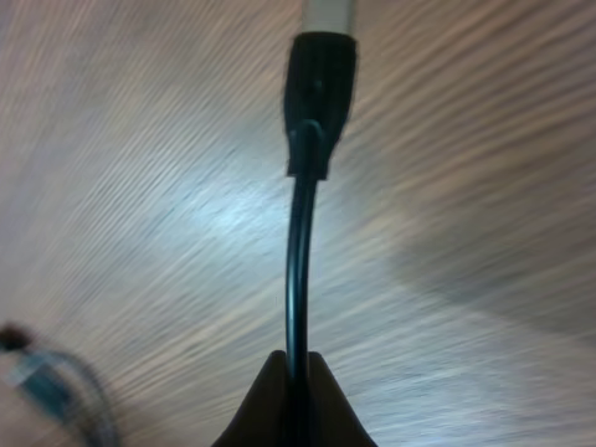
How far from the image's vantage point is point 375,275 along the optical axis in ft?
0.389

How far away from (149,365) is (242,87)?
0.449ft

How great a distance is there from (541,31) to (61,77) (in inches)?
6.08

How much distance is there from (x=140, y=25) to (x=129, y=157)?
4.5 centimetres

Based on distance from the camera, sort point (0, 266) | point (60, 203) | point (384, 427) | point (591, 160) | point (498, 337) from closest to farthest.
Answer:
point (591, 160)
point (498, 337)
point (384, 427)
point (60, 203)
point (0, 266)

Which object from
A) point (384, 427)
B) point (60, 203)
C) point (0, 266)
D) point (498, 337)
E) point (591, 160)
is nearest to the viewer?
point (591, 160)

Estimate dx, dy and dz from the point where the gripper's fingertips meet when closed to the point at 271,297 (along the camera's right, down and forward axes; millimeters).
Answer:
(-9, -9, 44)

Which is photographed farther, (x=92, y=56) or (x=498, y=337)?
(x=92, y=56)

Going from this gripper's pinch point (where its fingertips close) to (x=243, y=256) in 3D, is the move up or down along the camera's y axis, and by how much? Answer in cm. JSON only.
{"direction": "up", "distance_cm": 2.3}

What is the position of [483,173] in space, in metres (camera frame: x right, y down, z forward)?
(0.045, -0.012, 0.097)

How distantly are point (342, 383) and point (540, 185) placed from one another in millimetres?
89

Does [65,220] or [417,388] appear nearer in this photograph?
[417,388]

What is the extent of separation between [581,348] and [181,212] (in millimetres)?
126

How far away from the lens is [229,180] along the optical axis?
0.131 m

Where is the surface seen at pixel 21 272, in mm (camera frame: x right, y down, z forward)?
(-145, 26, 210)

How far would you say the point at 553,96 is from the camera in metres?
0.085

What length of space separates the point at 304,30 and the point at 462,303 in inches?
3.31

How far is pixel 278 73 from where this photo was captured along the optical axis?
0.364 feet

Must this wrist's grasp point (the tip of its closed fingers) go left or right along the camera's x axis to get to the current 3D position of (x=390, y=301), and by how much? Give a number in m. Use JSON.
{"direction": "right", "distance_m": 0.028}

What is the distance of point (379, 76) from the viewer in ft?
0.327

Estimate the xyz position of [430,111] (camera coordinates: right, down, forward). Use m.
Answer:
(0.032, -0.027, 0.097)

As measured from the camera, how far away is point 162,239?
15.4 cm

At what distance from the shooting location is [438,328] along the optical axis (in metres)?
0.115

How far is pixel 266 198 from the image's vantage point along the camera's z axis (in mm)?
127

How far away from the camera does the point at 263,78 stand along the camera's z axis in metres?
0.113

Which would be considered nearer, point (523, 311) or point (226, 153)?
point (523, 311)

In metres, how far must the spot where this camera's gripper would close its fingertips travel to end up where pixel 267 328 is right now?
0.051
